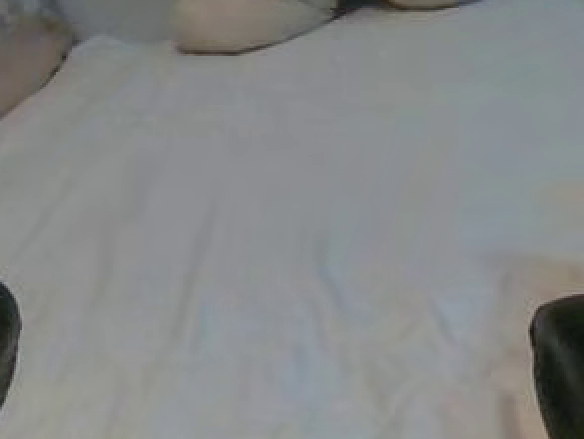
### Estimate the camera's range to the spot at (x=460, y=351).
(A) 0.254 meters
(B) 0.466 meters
B

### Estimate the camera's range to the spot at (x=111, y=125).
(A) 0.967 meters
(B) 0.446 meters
A

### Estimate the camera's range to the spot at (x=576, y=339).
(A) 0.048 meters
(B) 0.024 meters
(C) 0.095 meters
C

